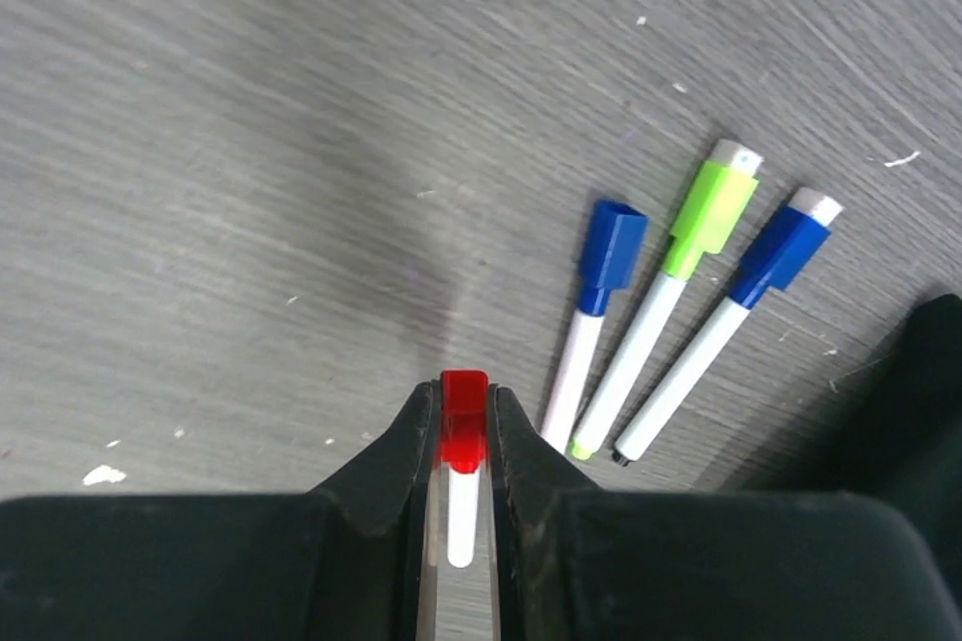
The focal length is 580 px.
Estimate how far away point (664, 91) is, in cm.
15.9
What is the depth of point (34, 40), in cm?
12.2
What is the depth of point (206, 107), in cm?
13.6
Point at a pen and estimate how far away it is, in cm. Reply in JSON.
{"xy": [794, 234], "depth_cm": 17.7}
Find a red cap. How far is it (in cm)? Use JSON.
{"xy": [462, 381], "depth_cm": 14.1}
